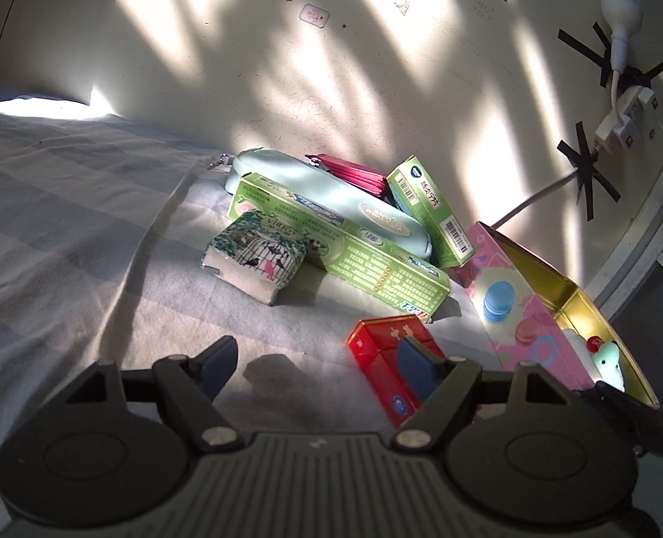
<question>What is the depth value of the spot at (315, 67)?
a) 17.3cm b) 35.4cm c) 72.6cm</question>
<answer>b</answer>
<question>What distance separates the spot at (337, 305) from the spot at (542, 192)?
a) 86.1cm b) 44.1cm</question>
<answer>b</answer>
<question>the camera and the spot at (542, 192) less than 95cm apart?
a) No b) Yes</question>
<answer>b</answer>
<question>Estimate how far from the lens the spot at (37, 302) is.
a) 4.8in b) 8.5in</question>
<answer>a</answer>
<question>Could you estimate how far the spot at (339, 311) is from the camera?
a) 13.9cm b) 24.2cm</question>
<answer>b</answer>
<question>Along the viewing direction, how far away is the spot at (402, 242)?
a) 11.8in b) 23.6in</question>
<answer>a</answer>
